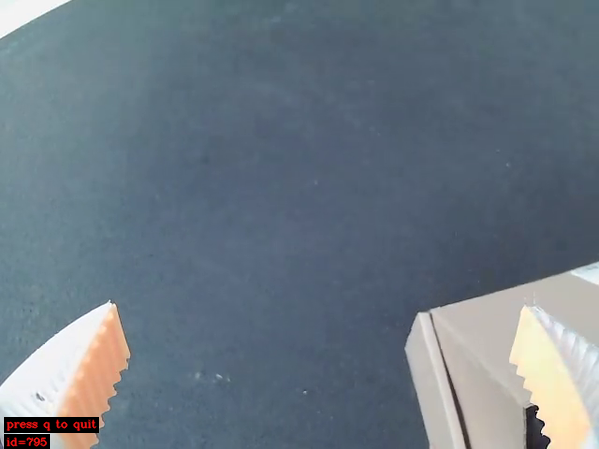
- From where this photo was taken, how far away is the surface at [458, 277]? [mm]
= 384
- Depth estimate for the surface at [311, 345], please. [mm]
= 367
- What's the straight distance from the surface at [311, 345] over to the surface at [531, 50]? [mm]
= 401
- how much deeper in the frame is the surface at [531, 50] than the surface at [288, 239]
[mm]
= 96
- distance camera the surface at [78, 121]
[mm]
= 495
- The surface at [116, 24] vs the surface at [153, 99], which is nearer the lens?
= surface at [153, 99]
